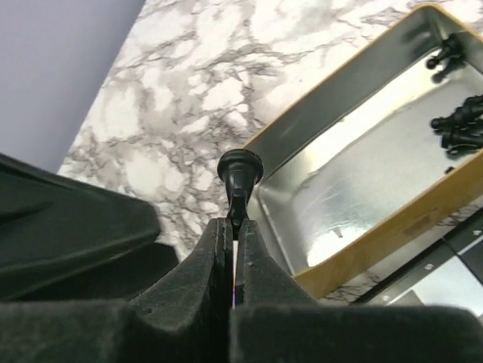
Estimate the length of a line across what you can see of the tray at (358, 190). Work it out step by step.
Physical size ≈ 12.6 cm
Opposite edges: (337, 69), (439, 219)
Size in pixels = sqrt((439 - 337)^2 + (219 - 69)^2) = 181 px
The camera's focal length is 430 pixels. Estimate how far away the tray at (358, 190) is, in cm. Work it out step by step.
Distance from the camera = focal length * physical size / size in pixels = 430 * 12.6 / 181 = 29.9 cm
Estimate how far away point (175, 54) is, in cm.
54.2
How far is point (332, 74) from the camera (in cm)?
30.7
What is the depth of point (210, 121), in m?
0.45
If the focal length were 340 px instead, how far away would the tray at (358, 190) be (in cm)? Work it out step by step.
Distance from the camera = focal length * physical size / size in pixels = 340 * 12.6 / 181 = 23.7 cm
